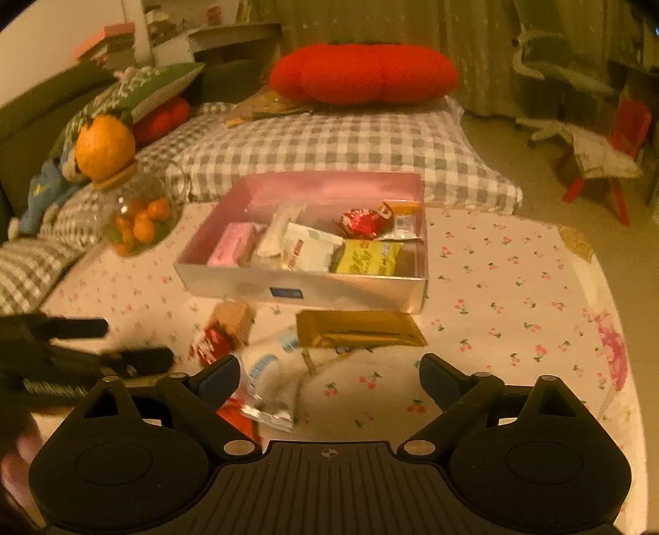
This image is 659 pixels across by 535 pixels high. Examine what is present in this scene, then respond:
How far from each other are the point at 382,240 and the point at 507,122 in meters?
1.928

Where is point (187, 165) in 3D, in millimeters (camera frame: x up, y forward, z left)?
(202, 459, 245)

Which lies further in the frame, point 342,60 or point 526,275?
point 342,60

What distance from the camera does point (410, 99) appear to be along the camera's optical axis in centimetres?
46.4

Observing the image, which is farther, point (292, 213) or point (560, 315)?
point (292, 213)

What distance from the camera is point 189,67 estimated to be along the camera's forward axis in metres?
0.644

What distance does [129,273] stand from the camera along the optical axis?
14.97 inches

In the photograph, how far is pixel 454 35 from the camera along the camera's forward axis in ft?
4.148

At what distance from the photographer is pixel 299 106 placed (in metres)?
0.536

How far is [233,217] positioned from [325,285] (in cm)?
20.9

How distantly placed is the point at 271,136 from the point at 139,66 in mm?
1315

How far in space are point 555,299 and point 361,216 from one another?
236 mm

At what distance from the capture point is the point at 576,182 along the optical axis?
860 mm

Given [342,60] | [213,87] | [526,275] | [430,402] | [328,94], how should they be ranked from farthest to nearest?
[213,87]
[328,94]
[342,60]
[526,275]
[430,402]

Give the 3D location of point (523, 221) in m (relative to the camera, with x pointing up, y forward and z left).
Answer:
(0.085, 0.356, -0.264)

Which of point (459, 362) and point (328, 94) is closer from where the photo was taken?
point (459, 362)

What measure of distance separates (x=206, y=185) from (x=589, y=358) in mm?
564

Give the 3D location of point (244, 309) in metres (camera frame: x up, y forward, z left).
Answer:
(-0.024, 0.278, 0.080)

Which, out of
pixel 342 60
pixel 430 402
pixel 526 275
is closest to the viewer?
pixel 430 402

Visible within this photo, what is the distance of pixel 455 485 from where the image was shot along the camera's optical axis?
0.143 feet

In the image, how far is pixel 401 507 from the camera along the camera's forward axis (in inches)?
1.58

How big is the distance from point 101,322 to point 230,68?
0.859 meters

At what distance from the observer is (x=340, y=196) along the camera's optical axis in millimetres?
421
